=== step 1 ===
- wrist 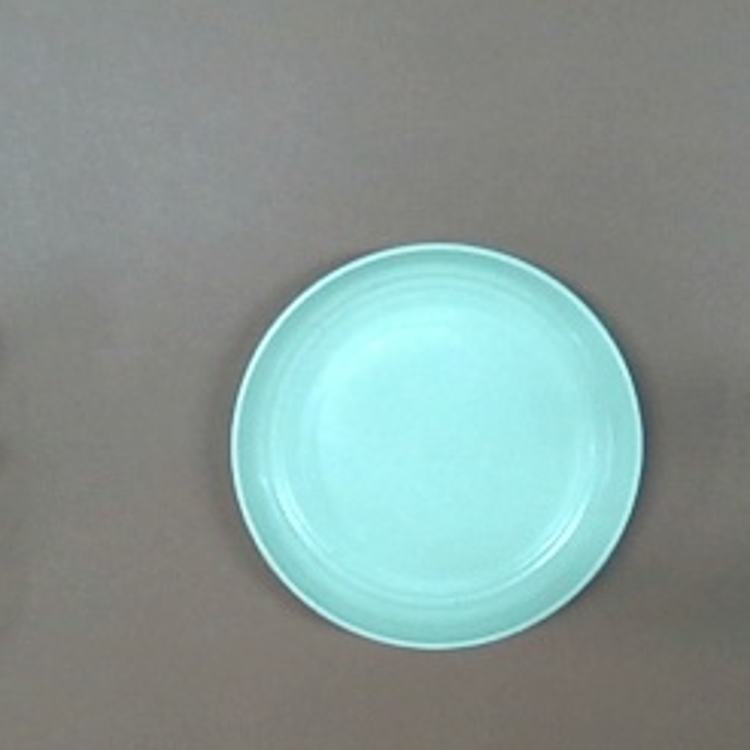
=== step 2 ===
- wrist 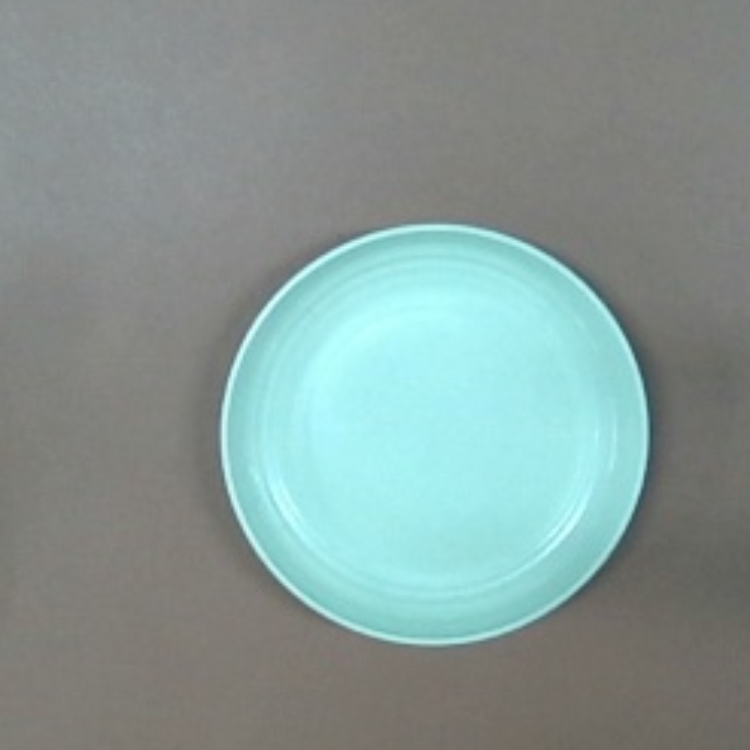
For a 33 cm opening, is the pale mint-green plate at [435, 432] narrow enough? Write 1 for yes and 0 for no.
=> 1
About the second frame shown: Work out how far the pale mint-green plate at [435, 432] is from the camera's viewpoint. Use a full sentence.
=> The camera is separated from the pale mint-green plate at [435, 432] by 57 cm.
